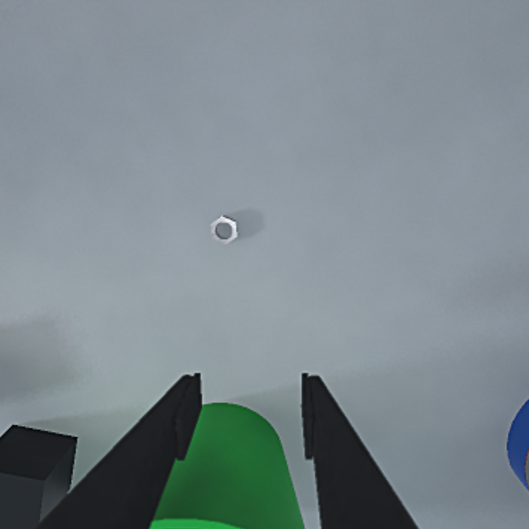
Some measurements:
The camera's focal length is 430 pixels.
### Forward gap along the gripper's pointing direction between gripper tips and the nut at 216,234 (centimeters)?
I'd say 4.0 cm.

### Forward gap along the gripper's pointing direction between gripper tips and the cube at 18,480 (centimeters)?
I'd say 1.4 cm.

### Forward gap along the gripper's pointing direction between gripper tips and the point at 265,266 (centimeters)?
I'd say 4.4 cm.

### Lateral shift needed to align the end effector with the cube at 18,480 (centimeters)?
Estimate: 9.1 cm left.

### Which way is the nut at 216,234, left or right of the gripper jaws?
Left, I think.

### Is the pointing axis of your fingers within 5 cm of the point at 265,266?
yes

